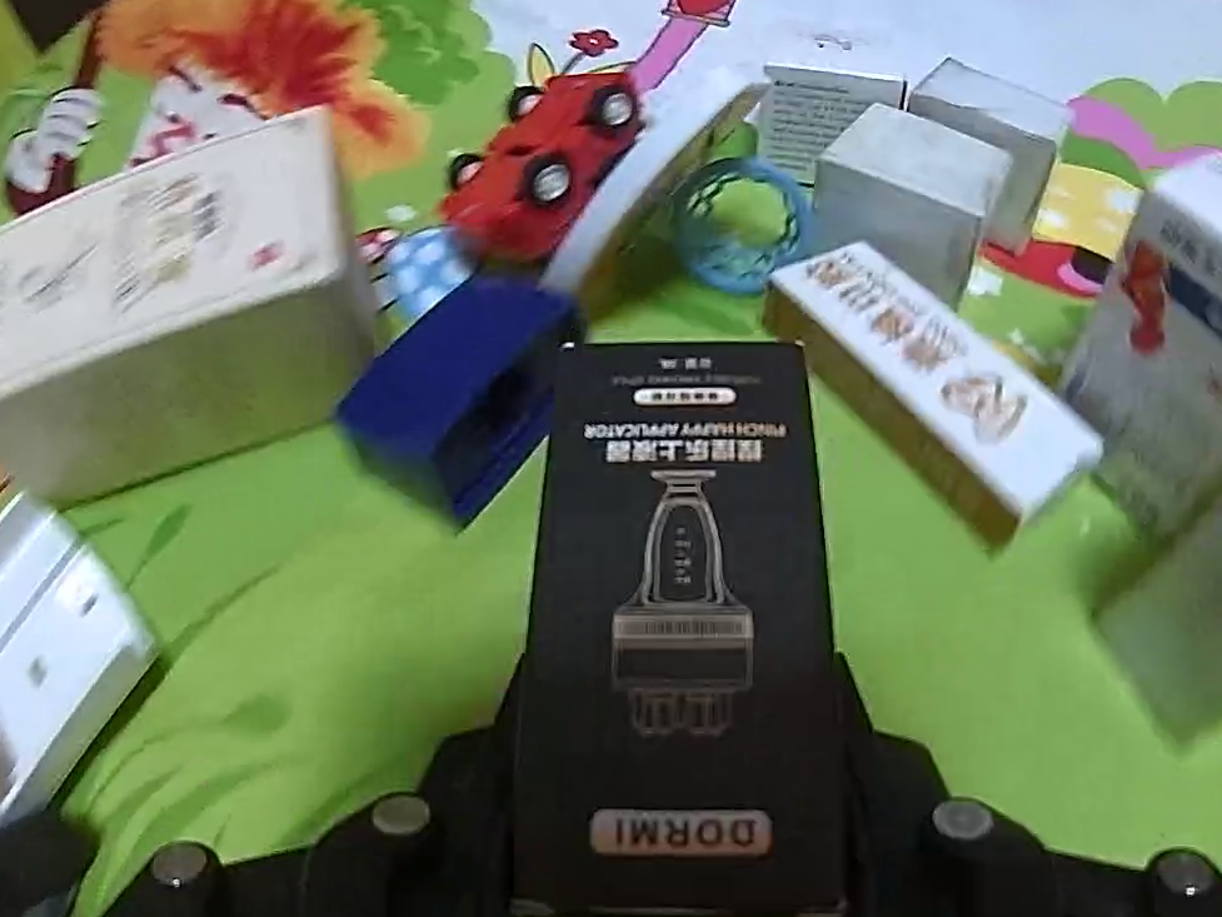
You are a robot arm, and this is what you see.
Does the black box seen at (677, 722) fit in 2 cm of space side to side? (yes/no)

No

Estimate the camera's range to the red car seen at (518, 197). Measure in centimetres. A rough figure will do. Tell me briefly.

Roughly 17 cm from the viewpoint.

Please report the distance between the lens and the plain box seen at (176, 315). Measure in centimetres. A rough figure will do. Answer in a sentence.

It's roughly 12 cm from the lens.

